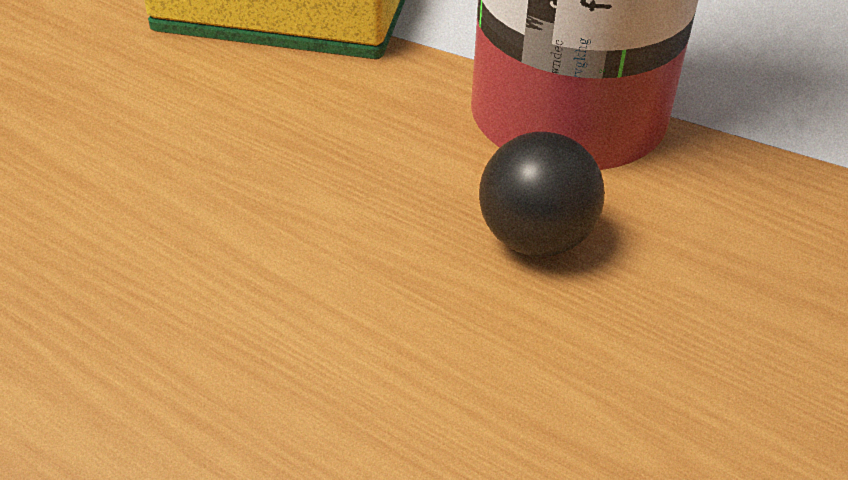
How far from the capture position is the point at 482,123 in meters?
0.371

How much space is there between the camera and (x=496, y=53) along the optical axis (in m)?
0.344

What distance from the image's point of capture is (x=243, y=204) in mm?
342

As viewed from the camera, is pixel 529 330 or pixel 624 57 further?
pixel 624 57

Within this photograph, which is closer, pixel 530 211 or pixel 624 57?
pixel 530 211

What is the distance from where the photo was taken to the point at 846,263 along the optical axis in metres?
0.327

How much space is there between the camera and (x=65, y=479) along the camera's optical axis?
0.262 m

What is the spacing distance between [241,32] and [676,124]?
178mm

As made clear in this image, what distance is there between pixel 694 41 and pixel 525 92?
116mm

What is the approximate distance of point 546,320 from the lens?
0.306 m

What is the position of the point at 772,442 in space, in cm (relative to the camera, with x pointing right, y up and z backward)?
(9.6, -5.6, -27.6)

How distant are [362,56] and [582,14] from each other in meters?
0.118

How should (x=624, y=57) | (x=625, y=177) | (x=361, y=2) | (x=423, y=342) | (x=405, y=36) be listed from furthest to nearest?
(x=405, y=36) > (x=361, y=2) > (x=625, y=177) > (x=624, y=57) > (x=423, y=342)

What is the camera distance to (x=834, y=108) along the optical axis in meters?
0.389

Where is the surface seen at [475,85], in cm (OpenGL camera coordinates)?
(1.9, 5.7, -36.9)

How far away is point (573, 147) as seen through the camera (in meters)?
0.307

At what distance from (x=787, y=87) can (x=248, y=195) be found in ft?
0.713
